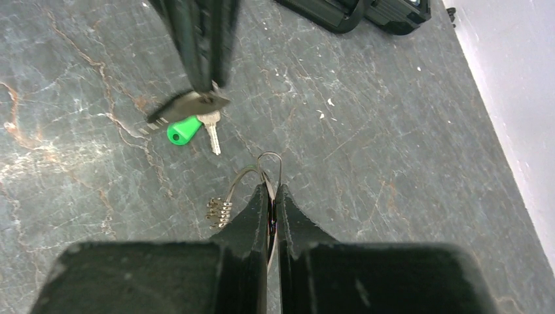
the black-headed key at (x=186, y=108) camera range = 5 in
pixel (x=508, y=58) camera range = 19 in
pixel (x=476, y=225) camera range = 16 in
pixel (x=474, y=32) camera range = 21 in
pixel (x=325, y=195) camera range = 12 in
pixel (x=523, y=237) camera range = 18 in
